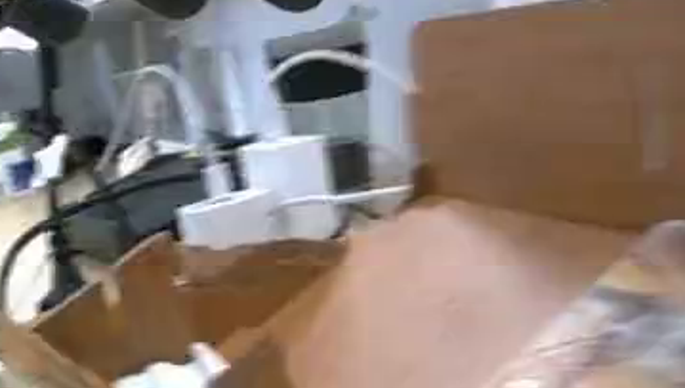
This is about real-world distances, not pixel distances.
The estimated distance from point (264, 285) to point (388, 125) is 19.9 in.
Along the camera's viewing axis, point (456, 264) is 10.2 in out.
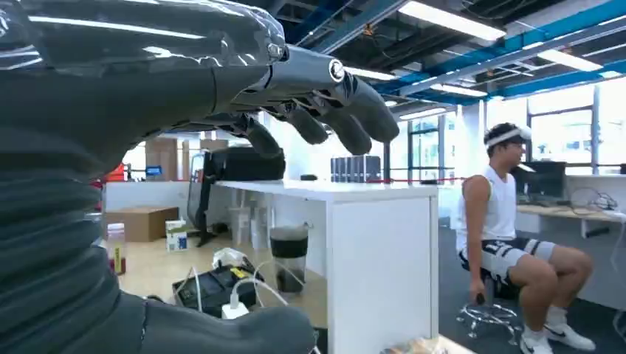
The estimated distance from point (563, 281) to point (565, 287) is 1.3 in.
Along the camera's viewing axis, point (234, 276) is 24.8 in out.
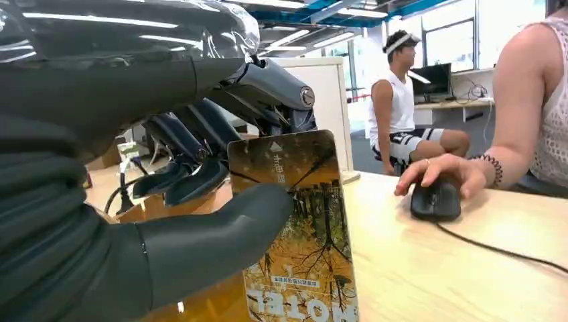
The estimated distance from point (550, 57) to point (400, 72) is 59.4 in.
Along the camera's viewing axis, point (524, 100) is 21.7 in out.
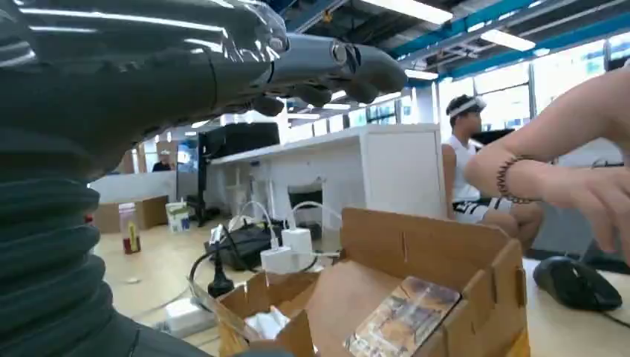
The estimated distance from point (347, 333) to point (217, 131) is 36.9 in.
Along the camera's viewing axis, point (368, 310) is 11.0 in out.
